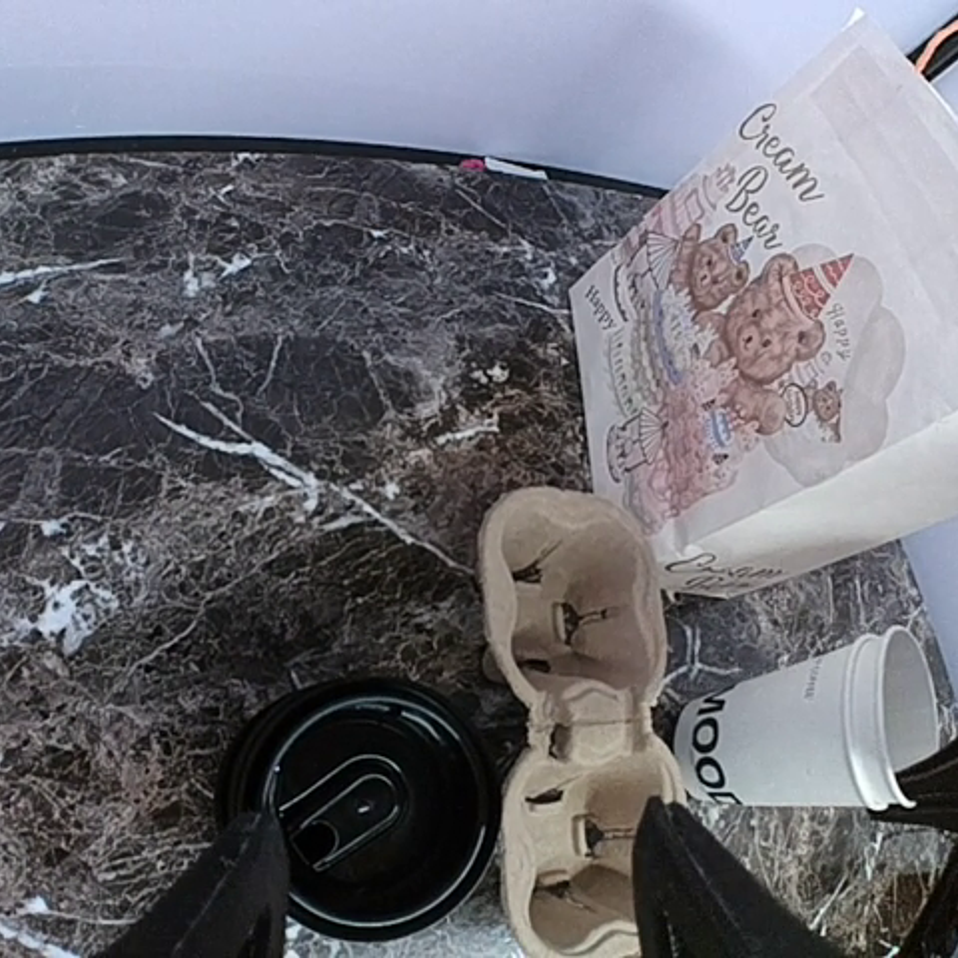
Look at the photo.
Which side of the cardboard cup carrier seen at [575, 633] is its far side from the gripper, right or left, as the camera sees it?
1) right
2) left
1
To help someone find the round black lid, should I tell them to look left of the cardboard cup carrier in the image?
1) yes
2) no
1
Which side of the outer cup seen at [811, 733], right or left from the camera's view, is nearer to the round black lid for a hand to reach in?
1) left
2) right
1
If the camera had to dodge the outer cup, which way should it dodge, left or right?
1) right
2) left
2
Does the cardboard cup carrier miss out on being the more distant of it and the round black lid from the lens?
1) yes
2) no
2
